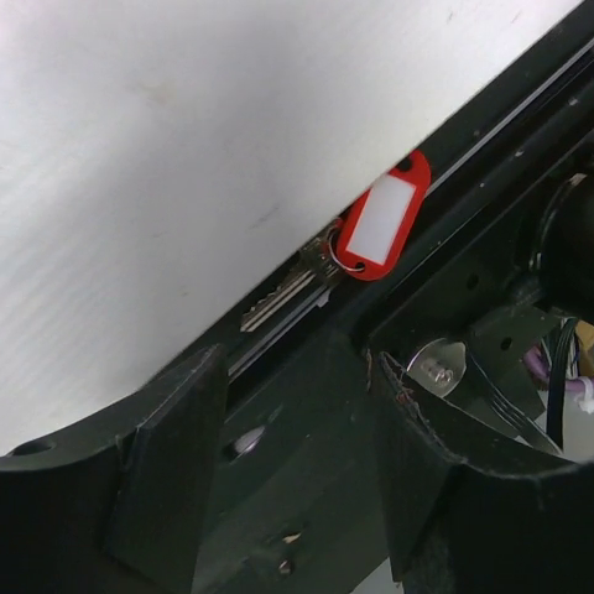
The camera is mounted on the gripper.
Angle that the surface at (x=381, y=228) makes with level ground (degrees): 22
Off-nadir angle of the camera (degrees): 33
